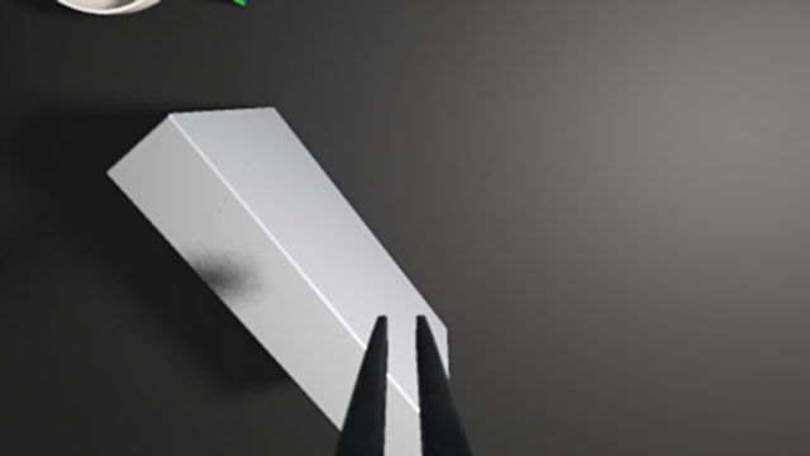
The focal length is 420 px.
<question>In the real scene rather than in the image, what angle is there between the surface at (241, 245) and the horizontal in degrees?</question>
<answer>0</answer>
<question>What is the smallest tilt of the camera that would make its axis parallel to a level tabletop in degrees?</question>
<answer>72</answer>
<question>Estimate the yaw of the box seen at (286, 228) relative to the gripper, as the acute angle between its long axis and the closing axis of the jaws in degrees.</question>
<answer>54</answer>
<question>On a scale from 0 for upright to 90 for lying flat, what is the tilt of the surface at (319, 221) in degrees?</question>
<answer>0</answer>
